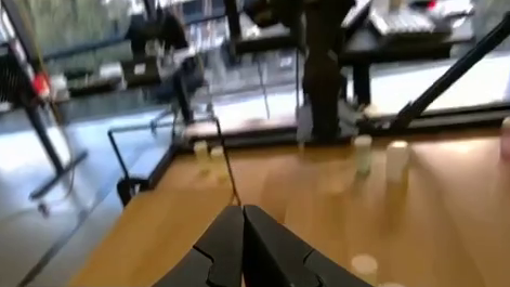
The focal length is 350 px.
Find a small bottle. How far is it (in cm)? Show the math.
Position in the image: (363, 141)
Opposite edges: (362, 135), (362, 174)
Span in pixels = 174 - 135 = 39 px
Physical span ~ 7.2 cm
Distance = focal length * physical span / span in pixels = 350 * 7.2 / 39 = 64.6 cm
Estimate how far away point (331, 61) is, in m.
0.657
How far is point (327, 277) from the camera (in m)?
0.062
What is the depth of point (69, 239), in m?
2.245
